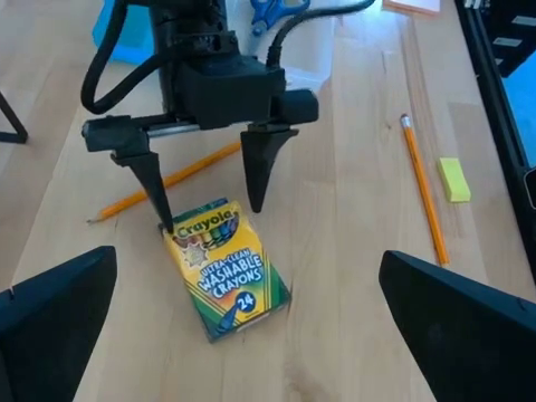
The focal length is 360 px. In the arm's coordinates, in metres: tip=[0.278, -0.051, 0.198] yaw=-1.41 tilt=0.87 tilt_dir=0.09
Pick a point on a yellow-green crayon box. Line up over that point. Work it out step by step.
Yellow-green crayon box: pixel (237, 288)
Spot straight below the gripper: (208, 357)
Gap right in the picture ≈ 0.020 m
Gap up in the picture ≈ 0.046 m
Picture right, in the arm's axes = (cos(yaw), sin(yaw)) = (cos(-1.41), sin(-1.41)) = (0.160, -0.987)
Picture up, in the arm's axes = (-sin(yaw), cos(yaw)) = (0.987, 0.160)
Move = gap right × picture right + gap up × picture up = 0.020 × (0.160, -0.987) + 0.046 × (0.987, 0.160) = (0.049, -0.012) m
Goal = tip + move = (0.278, -0.051) + (0.049, -0.012) = (0.327, -0.063) m
Length of the move = √(0.049² + (-0.012)²) = 0.050 m
Lined up before moving (within 0.02 m)? 0.050 ≥ 0.02, so no
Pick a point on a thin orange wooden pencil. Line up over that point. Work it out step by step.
Thin orange wooden pencil: pixel (442, 256)
Spot straight below the gripper: (208, 357)
Gap right in the picture ≈ 0.217 m
Gap up in the picture ≈ 0.087 m
Picture right, in the arm's axes = (cos(yaw), sin(yaw)) = (cos(-1.41), sin(-1.41)) = (0.160, -0.987)
Picture up, in the arm's axes = (-sin(yaw), cos(yaw)) = (0.987, 0.160)
Move = gap right × picture right + gap up × picture up = 0.217 × (0.160, -0.987) + 0.087 × (0.987, 0.160) = (0.121, -0.200) m
Goal = tip + move = (0.278, -0.051) + (0.121, -0.200) = (0.399, -0.251) m
Length of the move = √(0.121² + (-0.200)²) = 0.234 m
Lined up before moving (within 0.02 m)? 0.234 ≥ 0.02, so no
